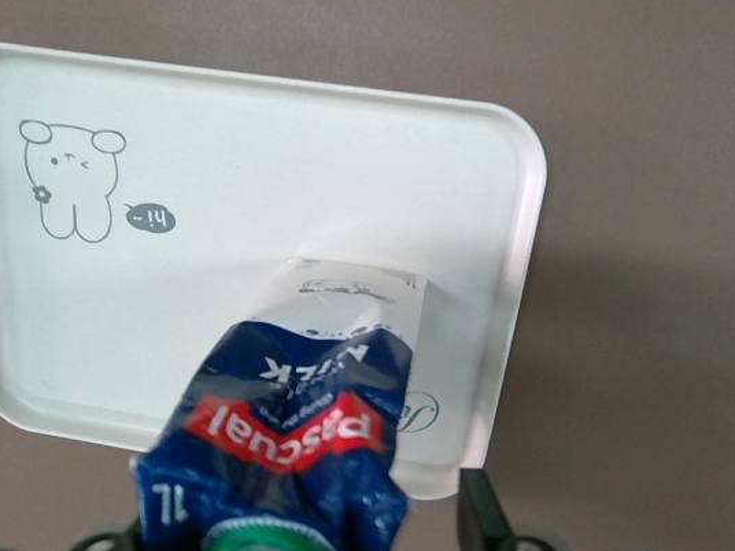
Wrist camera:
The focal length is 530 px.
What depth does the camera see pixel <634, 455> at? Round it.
Estimated at 0.30 m.
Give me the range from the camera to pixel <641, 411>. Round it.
Approximately 0.29 m.
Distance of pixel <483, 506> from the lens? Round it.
Close to 0.13 m.
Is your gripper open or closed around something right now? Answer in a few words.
Partly open, around a carton
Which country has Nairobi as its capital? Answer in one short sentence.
Nairobi is the capital of Kenya.
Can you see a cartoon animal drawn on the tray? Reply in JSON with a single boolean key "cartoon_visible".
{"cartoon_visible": true}
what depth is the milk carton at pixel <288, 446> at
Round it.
Roughly 0.12 m.
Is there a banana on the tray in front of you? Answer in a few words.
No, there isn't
